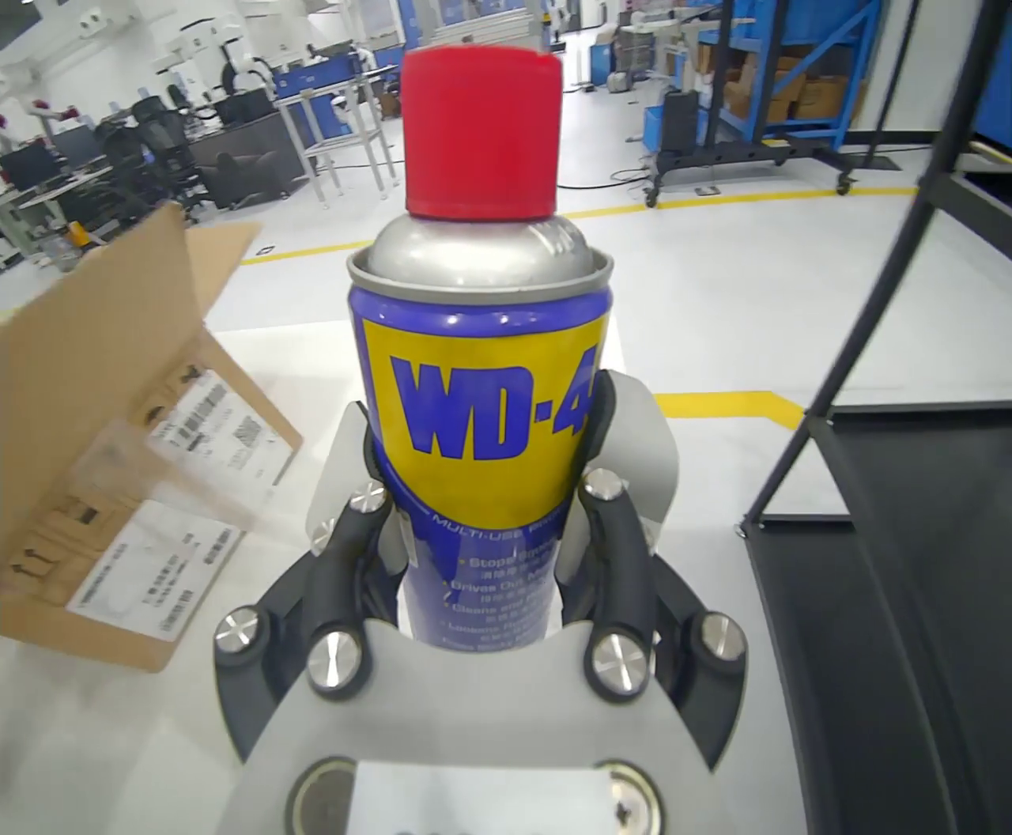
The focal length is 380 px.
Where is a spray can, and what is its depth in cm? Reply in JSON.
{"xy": [479, 303], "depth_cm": 7.0}
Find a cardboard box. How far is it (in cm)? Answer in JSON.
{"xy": [135, 433], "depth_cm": 25.2}
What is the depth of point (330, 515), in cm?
8.7
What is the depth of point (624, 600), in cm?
6.4
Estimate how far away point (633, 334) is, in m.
1.42
